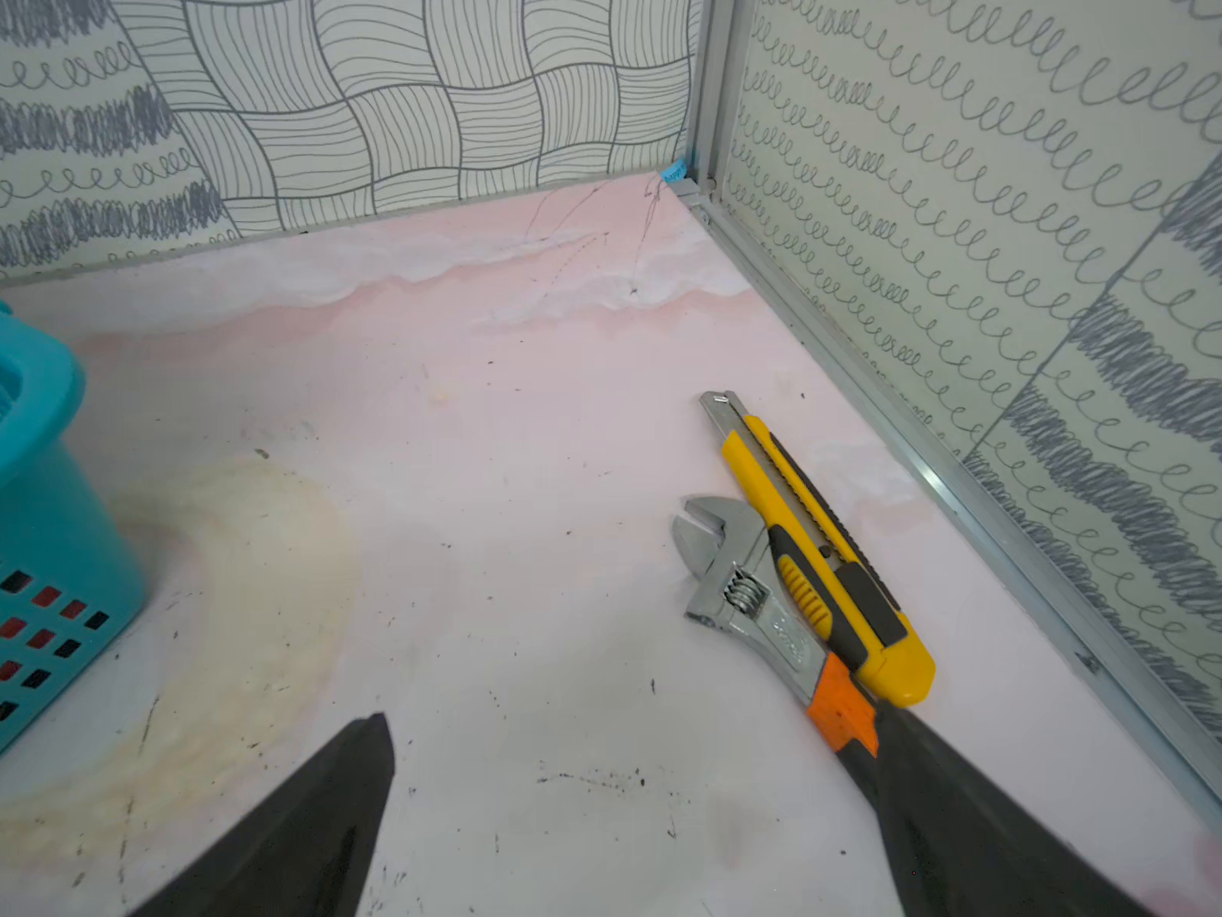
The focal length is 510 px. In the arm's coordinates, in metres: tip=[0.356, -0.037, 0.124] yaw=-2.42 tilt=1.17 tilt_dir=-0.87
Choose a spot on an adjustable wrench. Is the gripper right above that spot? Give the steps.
Adjustable wrench: pixel (754, 596)
Where the gripper would land: (614, 824)
Error right in the image ≈ 0.058 m
Error up in the image ≈ 0.075 m
Image right, in the arm's axes = (cos(yaw), sin(yaw)) = (cos(-2.42), sin(-2.42)) = (-0.751, -0.661)
Image up, in the arm's axes = (-sin(yaw), cos(yaw)) = (0.661, -0.751)
Move = error right × image right + error up × image up = 0.058 × (-0.751, -0.661) + 0.075 × (0.661, -0.751) = (0.006, -0.095) m
Target = tip + move = (0.356, -0.037) + (0.006, -0.095) = (0.362, -0.132) m
Distance to move = √(0.006² + (-0.095)²) = 0.095 m
Lined up (within 0.02 m)? 0.095 ≥ 0.02, so no
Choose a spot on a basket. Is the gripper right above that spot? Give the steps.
Basket: pixel (17, 508)
Where the gripper would land: (614, 824)
Error right in the image ≈ -0.176 m
Error up in the image ≈ 0.060 m
Image right, in the arm's axes = (cos(yaw), sin(yaw)) = (cos(-2.42), sin(-2.42)) = (-0.751, -0.661)
Image up, in the arm's axes = (-sin(yaw), cos(yaw)) = (0.661, -0.751)
Move = error right × image right + error up × image up = -0.176 × (-0.751, -0.661) + 0.060 × (0.661, -0.751) = (0.172, 0.071) m
Target = tip + move = (0.356, -0.037) + (0.172, 0.071) = (0.528, 0.034) m
Distance to move = √(0.172² + 0.071²) = 0.186 m
Lined up (within 0.02 m)? 0.186 ≥ 0.02, so no
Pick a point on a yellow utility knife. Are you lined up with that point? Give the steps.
Yellow utility knife: pixel (819, 548)
Where the gripper would land: (614, 824)
Error right in the image ≈ 0.088 m
Error up in the image ≈ 0.093 m
Image right, in the arm's axes = (cos(yaw), sin(yaw)) = (cos(-2.42), sin(-2.42)) = (-0.751, -0.661)
Image up, in the arm's axes = (-sin(yaw), cos(yaw)) = (0.661, -0.751)
Move = error right × image right + error up × image up = 0.088 × (-0.751, -0.661) + 0.093 × (0.661, -0.751) = (-0.005, -0.128) m
Target = tip + move = (0.356, -0.037) + (-0.005, -0.128) = (0.351, -0.165) m
Distance to move = √((-0.005)² + (-0.128)²) = 0.128 m
Lined up (within 0.02 m)? 0.128 ≥ 0.02, so no
